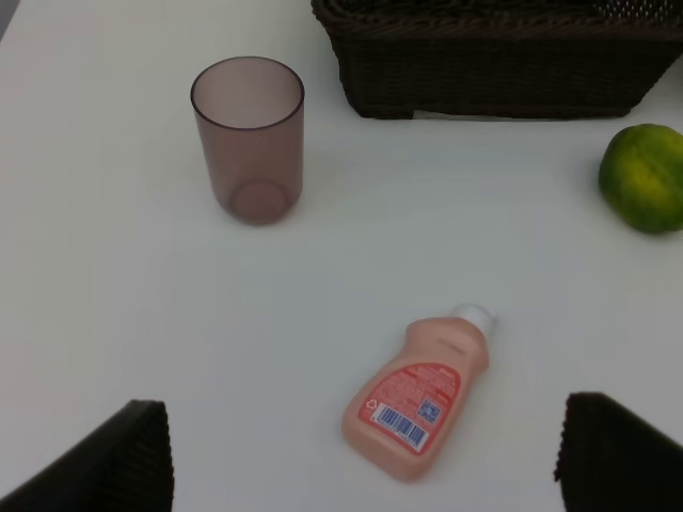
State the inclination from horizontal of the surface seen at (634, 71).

About 81 degrees

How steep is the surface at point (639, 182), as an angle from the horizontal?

About 60 degrees

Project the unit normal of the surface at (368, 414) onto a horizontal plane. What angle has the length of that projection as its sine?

About 20 degrees

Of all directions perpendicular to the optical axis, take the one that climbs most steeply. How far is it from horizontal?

About 35 degrees

